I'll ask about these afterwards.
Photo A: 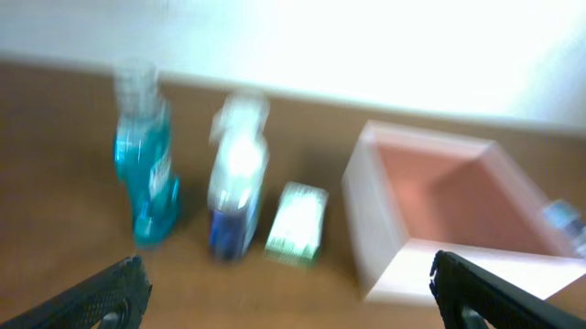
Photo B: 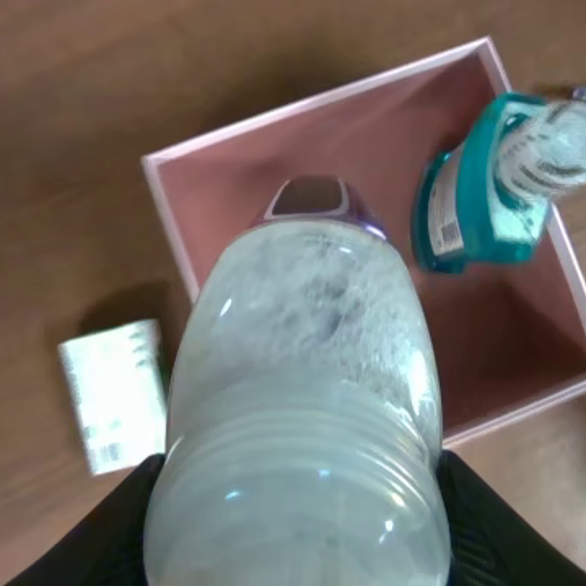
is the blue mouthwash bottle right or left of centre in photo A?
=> Left
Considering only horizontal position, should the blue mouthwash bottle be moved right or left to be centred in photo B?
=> Left
